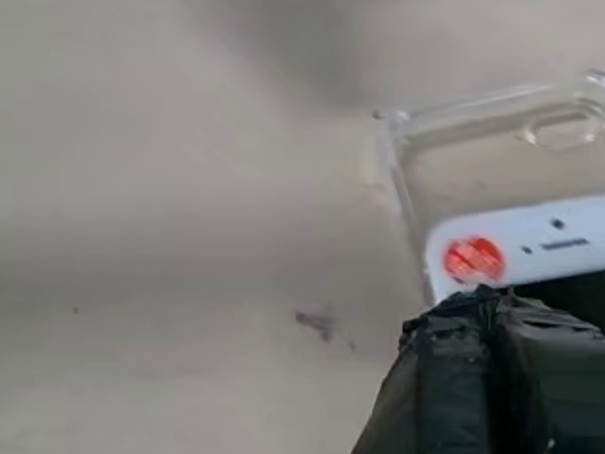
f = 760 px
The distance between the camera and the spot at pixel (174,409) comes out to 14.2 centimeters.
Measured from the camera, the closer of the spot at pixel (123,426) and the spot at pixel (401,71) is the spot at pixel (123,426).
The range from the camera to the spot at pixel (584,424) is 6.2 centimeters.
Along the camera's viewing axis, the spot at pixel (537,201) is 15.6 centimeters out.
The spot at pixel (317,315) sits 14.8 centimeters from the camera.
